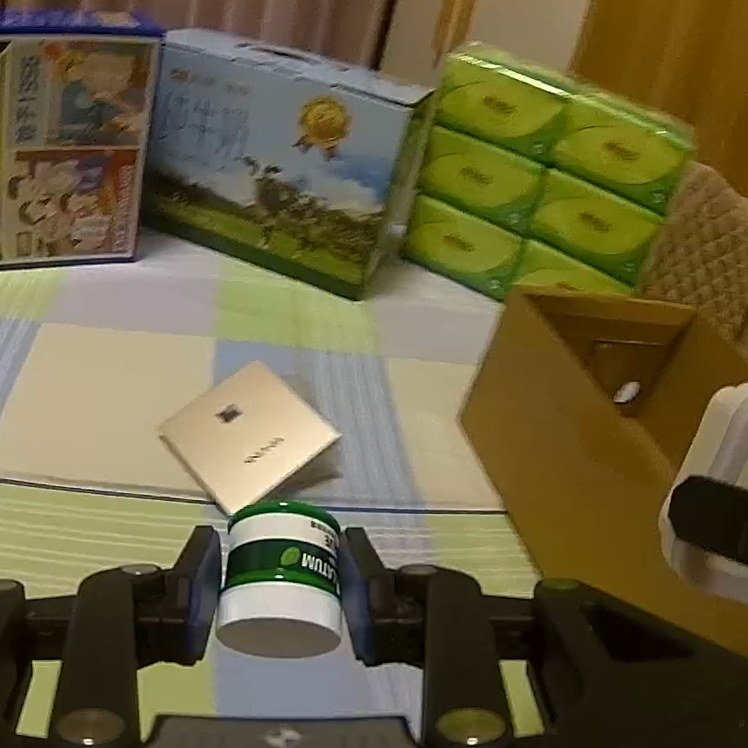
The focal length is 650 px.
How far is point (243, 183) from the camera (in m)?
0.593
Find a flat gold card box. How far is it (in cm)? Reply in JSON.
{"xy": [250, 435], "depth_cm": 41.5}
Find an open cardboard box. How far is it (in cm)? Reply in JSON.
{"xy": [578, 424], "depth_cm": 35.6}
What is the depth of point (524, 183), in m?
0.601
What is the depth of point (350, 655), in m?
0.329
